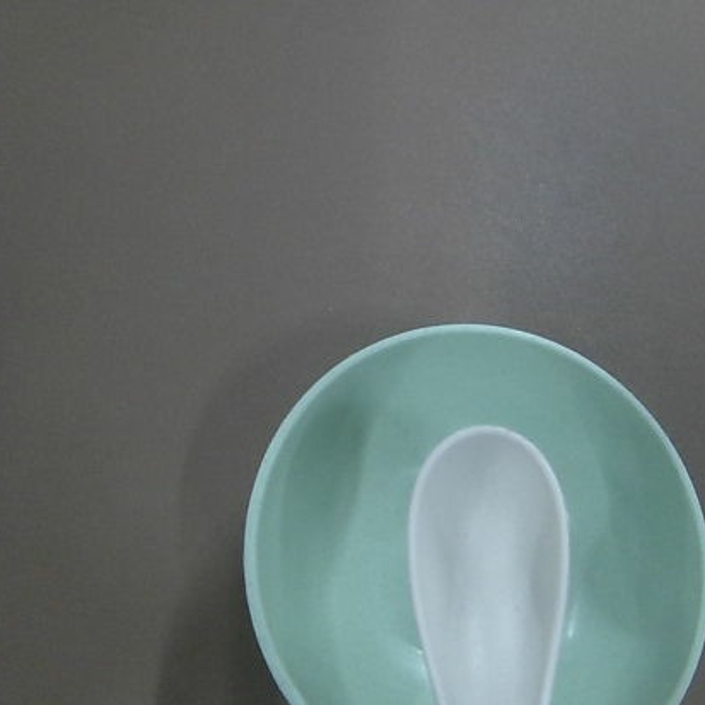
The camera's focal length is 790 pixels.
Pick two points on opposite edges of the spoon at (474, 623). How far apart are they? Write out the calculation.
Actual size: about 2.9 cm
Opposite edges: (417, 623), (562, 623)
Size in the image = 562 - 417 = 145 px
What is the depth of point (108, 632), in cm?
24.2
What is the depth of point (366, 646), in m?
0.248
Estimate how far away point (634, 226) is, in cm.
34.1
